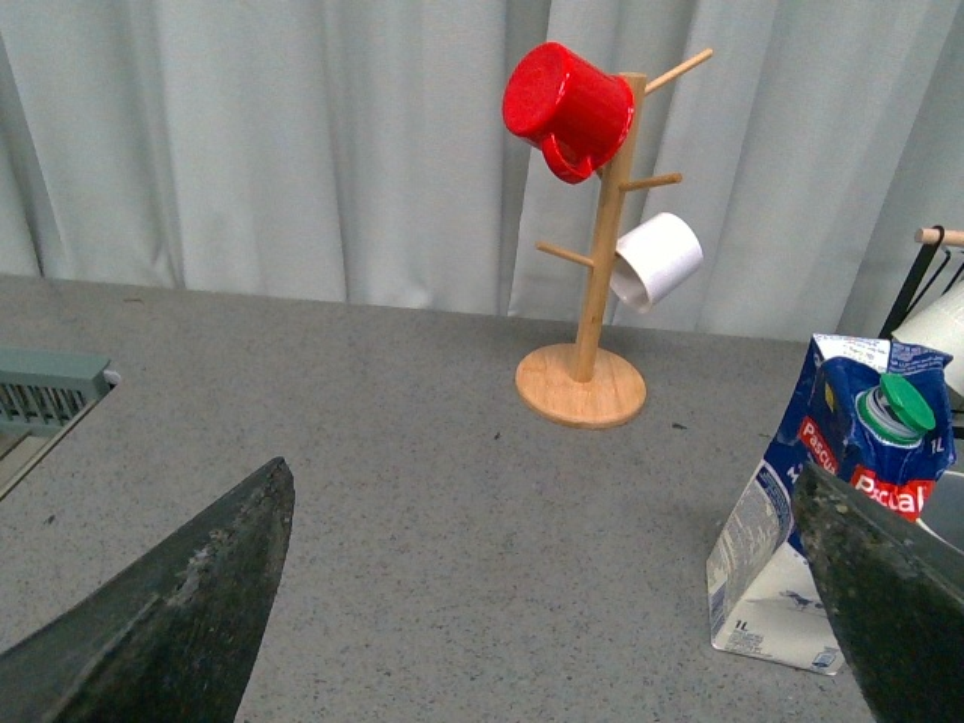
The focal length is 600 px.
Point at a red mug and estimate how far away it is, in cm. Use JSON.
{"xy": [567, 106], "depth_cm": 40.4}
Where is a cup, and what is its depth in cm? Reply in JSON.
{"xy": [657, 255], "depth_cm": 51.9}
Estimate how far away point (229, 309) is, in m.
0.708
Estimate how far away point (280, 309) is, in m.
0.715
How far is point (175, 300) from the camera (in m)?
0.718
